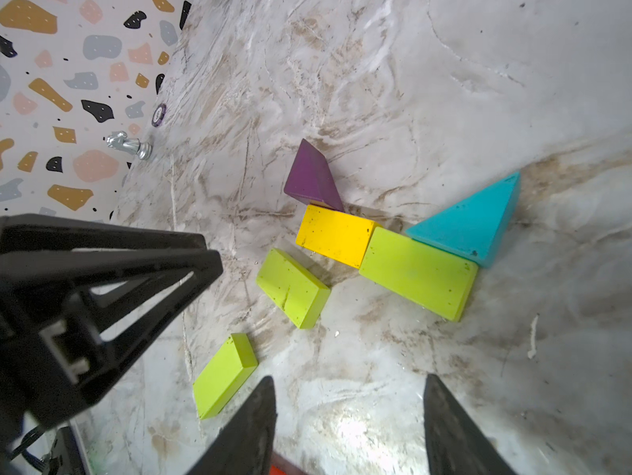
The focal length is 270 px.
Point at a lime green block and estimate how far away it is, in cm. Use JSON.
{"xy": [431, 276], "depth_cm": 14.1}
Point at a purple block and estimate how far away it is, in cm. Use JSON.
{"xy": [311, 188], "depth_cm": 18.1}
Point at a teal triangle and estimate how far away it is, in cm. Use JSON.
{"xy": [465, 231], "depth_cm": 12.3}
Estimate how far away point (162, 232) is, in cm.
15.0
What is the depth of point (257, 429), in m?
0.075
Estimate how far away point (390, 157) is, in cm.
18.9
